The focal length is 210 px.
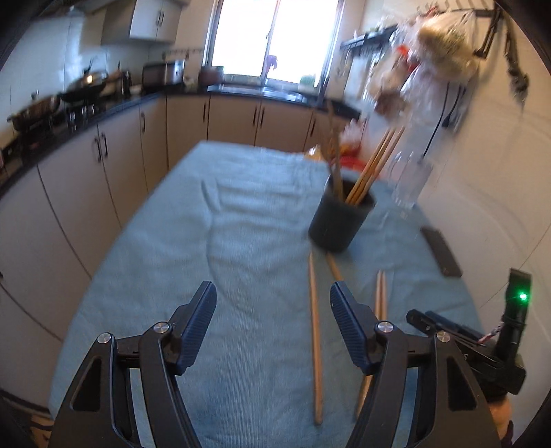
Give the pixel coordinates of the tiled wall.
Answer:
(489, 172)

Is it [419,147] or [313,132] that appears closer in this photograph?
[419,147]

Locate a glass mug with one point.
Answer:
(410, 179)

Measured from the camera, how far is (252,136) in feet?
4.753

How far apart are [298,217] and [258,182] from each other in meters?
0.131

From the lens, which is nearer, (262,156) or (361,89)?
(262,156)

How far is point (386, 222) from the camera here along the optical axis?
1.459 feet

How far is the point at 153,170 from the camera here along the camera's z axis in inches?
53.55

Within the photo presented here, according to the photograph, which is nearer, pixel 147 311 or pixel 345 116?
pixel 147 311

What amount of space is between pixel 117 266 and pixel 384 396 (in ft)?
1.012

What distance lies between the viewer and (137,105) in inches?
35.70

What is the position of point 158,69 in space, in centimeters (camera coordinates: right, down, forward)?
(-83.0, -115.7, 102.7)

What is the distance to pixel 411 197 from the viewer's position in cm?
52.5

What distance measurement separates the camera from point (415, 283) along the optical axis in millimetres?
316

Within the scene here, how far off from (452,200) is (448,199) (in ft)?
0.069

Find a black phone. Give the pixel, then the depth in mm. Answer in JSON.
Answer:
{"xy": [441, 252], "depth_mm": 393}

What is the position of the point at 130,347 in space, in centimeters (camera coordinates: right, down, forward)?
(-5.9, 4.9, 6.2)

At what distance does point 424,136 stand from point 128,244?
3.303ft

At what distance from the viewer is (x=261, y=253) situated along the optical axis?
0.306 meters

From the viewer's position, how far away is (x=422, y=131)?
0.657 meters

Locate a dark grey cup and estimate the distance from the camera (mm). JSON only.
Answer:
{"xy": [339, 221], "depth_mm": 294}
